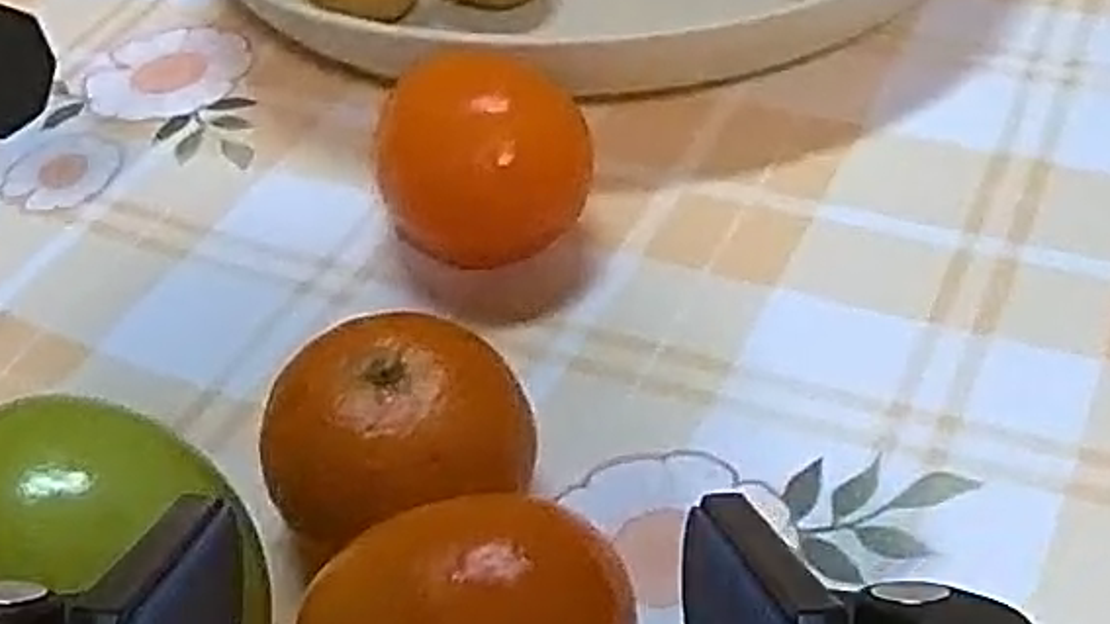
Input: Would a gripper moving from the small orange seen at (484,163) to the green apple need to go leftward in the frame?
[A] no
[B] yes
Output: B
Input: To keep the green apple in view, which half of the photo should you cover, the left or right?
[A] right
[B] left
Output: A
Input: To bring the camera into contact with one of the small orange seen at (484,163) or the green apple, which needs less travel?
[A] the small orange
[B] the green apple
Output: B
